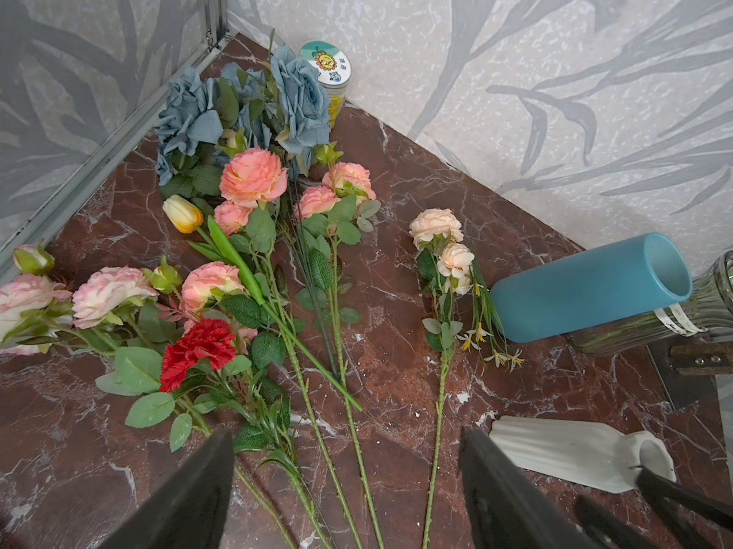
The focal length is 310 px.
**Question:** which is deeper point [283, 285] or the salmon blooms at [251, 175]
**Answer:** point [283, 285]

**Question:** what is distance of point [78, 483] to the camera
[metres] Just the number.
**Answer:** 0.273

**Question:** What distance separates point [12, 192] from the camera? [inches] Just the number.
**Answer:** 12.8

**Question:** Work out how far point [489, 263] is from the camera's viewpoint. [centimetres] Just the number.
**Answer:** 55.4

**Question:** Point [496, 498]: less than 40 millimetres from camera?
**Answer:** No

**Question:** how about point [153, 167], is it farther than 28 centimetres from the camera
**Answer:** Yes

